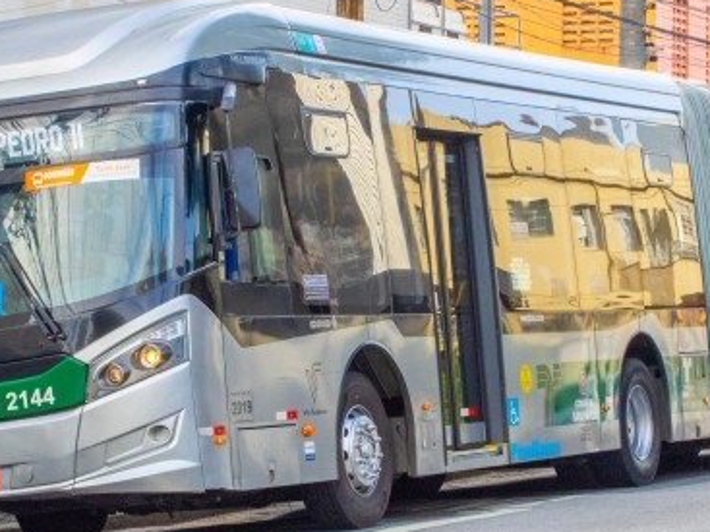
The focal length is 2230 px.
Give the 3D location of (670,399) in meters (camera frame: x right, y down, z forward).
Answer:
(2.68, 1.13, 18.89)

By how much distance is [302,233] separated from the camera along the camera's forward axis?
13891mm

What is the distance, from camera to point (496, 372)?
16.1 m

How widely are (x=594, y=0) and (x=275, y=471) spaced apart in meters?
31.6

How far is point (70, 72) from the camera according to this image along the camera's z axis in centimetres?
1312

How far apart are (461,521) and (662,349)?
4613mm

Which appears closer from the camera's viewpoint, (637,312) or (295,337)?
(295,337)

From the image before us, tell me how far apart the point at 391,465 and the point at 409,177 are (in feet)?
6.58

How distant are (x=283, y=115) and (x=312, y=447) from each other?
6.79 ft

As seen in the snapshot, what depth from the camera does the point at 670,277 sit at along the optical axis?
62.6ft

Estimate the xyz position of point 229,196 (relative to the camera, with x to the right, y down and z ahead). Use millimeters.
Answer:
(-726, -402, 12845)

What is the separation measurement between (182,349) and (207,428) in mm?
490

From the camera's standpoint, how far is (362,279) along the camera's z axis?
47.5ft

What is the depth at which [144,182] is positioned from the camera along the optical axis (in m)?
12.8

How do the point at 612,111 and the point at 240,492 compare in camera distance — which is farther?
the point at 612,111

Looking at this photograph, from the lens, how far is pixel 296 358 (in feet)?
44.8

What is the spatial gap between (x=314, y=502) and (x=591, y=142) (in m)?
5.14

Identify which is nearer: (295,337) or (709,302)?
(295,337)

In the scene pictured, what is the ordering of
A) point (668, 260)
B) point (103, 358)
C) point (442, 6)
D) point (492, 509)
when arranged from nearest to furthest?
point (103, 358) → point (492, 509) → point (668, 260) → point (442, 6)

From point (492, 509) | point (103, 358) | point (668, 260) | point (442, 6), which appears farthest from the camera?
point (442, 6)

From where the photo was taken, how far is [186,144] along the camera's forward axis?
42.2 ft

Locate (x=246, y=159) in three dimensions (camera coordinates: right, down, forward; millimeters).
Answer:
(-625, -614, 12844)

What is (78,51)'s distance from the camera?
13205 millimetres
